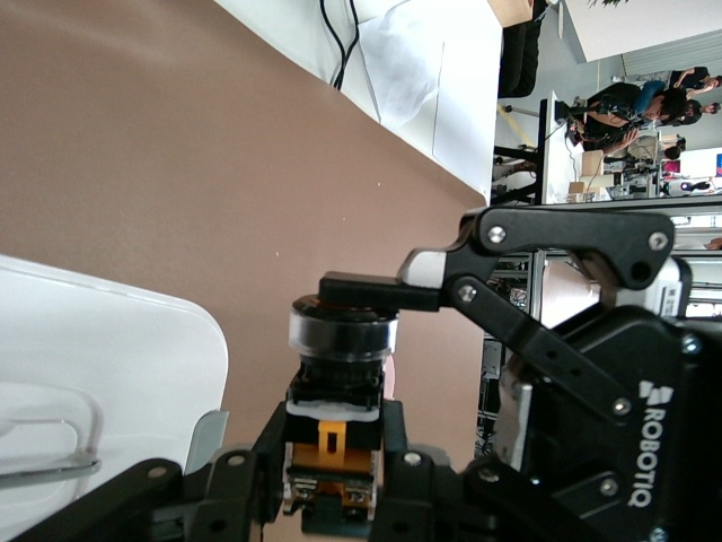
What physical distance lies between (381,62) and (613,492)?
2.734 feet

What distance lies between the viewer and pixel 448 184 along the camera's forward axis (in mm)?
1053

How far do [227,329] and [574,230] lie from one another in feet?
1.562

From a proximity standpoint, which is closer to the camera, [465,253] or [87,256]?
[465,253]

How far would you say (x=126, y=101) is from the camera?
445 millimetres

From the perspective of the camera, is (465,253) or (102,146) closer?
(465,253)

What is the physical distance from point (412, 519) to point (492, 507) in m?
0.024

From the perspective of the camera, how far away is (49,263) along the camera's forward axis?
0.395 metres

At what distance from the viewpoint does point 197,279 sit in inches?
20.39

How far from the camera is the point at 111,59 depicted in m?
0.431

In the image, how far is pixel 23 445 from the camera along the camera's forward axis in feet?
0.850

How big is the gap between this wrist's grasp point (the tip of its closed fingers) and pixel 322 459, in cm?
3.7

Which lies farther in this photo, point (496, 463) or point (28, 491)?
point (28, 491)

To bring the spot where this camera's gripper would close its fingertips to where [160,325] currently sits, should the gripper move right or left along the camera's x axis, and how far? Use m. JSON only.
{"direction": "left", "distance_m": 0.140}

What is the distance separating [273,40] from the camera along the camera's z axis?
0.605 metres

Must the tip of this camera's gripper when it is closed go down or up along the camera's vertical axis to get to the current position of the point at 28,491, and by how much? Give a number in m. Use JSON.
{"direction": "down", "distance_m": 0.067}

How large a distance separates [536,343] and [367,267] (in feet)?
2.135

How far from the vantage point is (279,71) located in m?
0.609

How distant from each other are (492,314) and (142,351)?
0.855ft

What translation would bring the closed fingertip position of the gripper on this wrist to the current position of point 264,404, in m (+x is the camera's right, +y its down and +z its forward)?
(-0.129, 0.117, 0.442)

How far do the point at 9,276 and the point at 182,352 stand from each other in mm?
125

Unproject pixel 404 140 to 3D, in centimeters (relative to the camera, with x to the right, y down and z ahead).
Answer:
(8.2, -27.7, 89.5)

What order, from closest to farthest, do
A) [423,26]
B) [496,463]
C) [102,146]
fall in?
[496,463], [102,146], [423,26]

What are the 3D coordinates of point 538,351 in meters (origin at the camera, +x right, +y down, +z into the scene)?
(0.058, 0.025, 0.145)

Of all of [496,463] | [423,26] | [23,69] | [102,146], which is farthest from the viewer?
[423,26]

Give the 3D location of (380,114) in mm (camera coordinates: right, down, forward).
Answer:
(30, -303, 822)

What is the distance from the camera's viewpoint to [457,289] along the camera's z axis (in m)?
0.150
